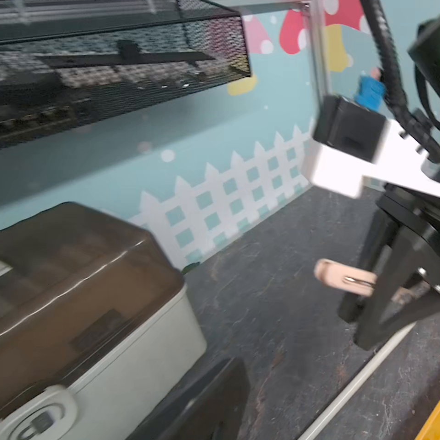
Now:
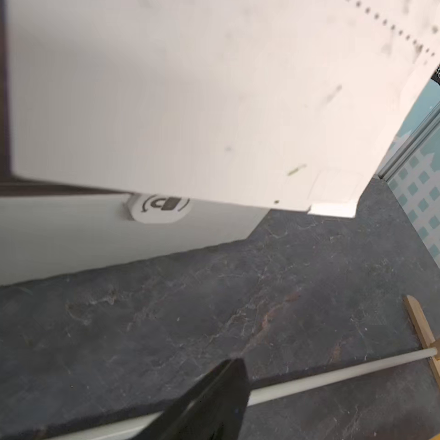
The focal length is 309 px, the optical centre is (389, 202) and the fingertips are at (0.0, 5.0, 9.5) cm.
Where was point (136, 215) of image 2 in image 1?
out of view
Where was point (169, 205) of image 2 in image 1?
[44, 424]
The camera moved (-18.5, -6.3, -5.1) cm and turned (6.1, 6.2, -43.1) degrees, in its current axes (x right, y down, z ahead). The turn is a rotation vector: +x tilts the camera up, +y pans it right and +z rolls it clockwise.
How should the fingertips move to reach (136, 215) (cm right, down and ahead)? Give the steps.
Same point in image 1: out of view, so can't triangulate
Estimated depth ≈ 25.5 cm
Right of the camera = (x - centre x) × depth / focal length = (136 - 389) × 25.5 / 309 = -20.9 cm
Down from the camera = (y - centre y) × depth / focal length = (215 - 202) × 25.5 / 309 = 1.1 cm
Offset = (right, down, depth) - fingertips = (-20.9, 1.1, 25.5) - (0.0, 5.0, 9.5) = (-20.9, -3.9, 16.0) cm
Between the fingers? no
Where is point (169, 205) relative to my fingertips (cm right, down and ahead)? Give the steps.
Same point in image 1: (44, 424)
Lens distortion: small
Corrected for the turn = (44, 424) rotated by (-6.1, -6.2, 43.1) degrees = (-147, 132)
Disparity in x = -147 - 169 = -316 px
Pixels from centre = -147 - 389 = -536 px
Depth = (focal length × move right - pixels from centre × move ahead) / disparity = (309 × (-18.5) - (-536) × (-5.1)) / (-316) = (-5716.5 - 2733.6) / (-316) = -8450.1 / (-316) = 26.7 cm
Right of the camera = (x - centre x) × depth / focal length = (169 - 389) × 26.7 / 309 = -19.0 cm
Down from the camera = (y - centre y) × depth / focal length = (205 - 202) × 26.7 / 309 = 0.3 cm
Offset = (right, down, depth) - fingertips = (-19.0, 0.3, 26.7) - (0.0, 5.0, 9.5) = (-19.0, -4.7, 17.2) cm
Between the fingers? no
